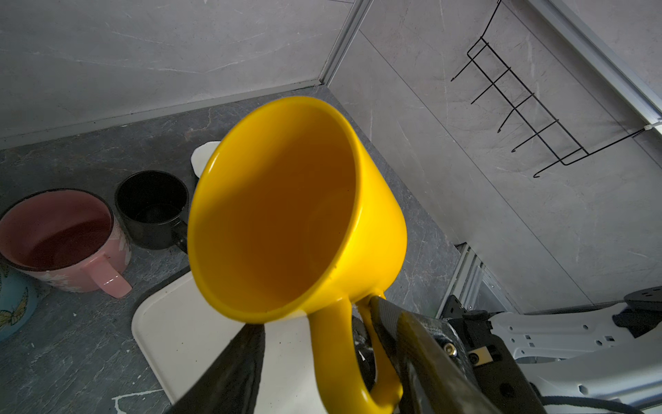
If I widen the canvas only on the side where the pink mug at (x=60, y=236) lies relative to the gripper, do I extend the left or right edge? Left.
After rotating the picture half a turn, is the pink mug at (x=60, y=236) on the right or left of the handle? Right.
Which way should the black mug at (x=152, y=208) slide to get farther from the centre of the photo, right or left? Left.
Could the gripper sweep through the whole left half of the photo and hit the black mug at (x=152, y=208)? Yes.
